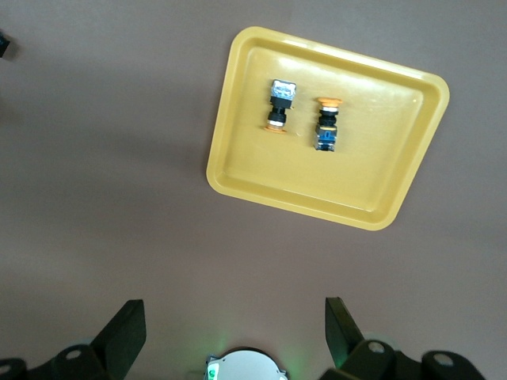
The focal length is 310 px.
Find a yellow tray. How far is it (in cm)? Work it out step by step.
Position in the image: (238, 169)
Opposite edges: (219, 104), (421, 159)
Size in pixels = √((421 − 219)² + (159 − 104)²) = 209 px
Real size ≈ 33.0 cm
Depth = focal length × real size / size in pixels = 310 × 33.0 / 209 = 48.9 cm
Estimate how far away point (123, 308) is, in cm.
13.6
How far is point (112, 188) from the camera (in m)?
0.564
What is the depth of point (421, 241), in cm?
56.2
